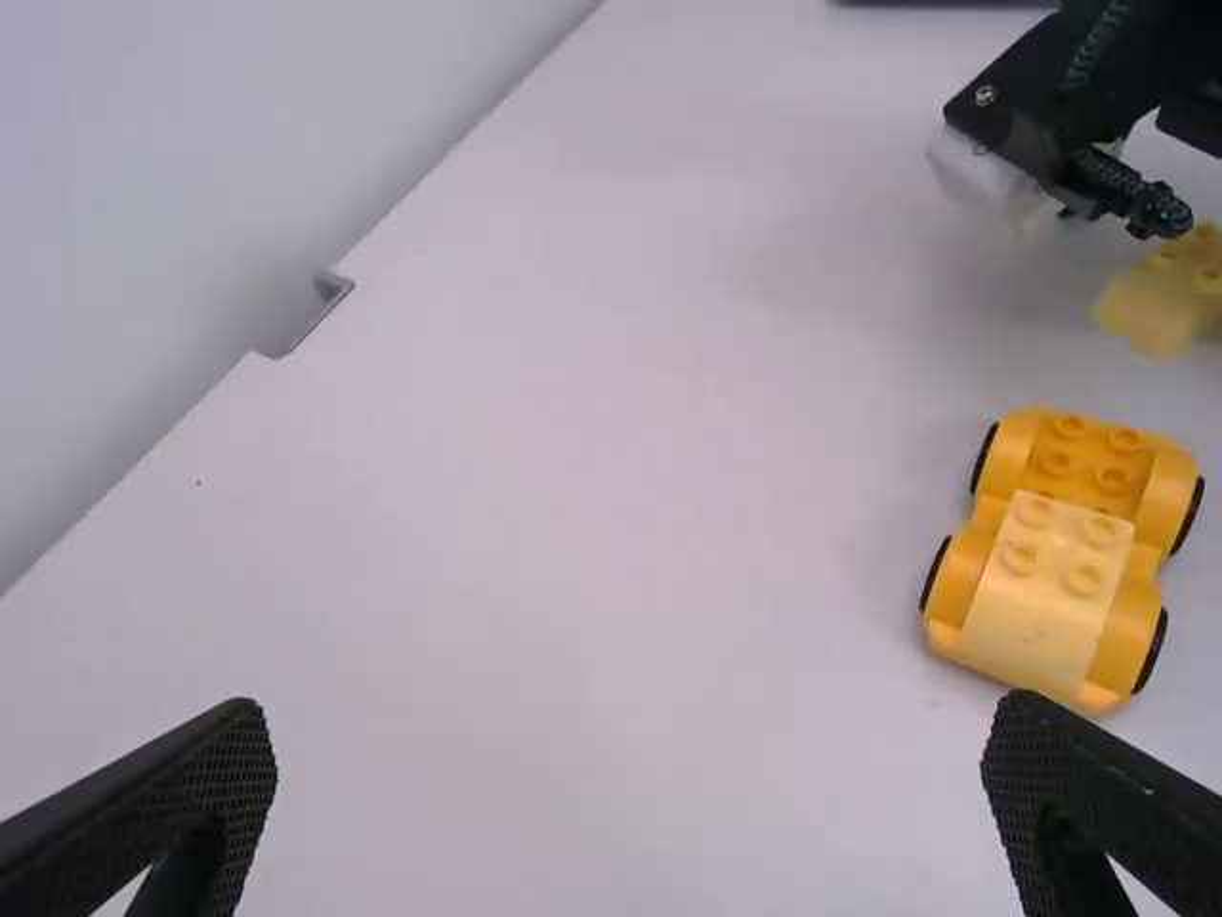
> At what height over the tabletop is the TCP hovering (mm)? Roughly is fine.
150 millimeters
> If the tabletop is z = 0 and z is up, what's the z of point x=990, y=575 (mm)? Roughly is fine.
38 millimeters
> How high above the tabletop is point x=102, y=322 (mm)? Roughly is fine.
53 millimeters
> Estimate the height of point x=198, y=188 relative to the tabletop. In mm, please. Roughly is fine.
73 millimeters
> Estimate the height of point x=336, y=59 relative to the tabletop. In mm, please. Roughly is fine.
78 millimeters
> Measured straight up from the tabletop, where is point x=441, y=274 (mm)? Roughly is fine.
0 millimeters
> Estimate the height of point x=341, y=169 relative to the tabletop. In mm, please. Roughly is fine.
29 millimeters
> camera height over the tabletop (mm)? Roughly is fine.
244 millimeters
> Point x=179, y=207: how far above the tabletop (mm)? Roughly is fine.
72 millimeters
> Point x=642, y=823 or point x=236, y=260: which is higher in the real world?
point x=236, y=260
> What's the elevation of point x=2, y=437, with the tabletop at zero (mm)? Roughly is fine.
44 millimeters
